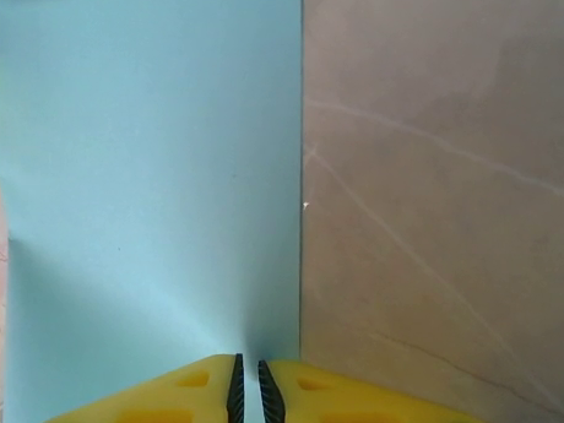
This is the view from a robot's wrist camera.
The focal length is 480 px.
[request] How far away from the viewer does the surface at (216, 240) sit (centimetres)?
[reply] ~8.1 centimetres
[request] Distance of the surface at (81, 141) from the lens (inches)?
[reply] ~3.6 inches
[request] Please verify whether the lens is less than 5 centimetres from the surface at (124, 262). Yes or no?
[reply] no
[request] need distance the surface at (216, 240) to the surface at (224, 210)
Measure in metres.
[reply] ~0.007 metres
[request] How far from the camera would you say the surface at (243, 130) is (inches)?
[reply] ~2.6 inches
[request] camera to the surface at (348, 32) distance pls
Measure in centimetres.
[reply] ~5.1 centimetres
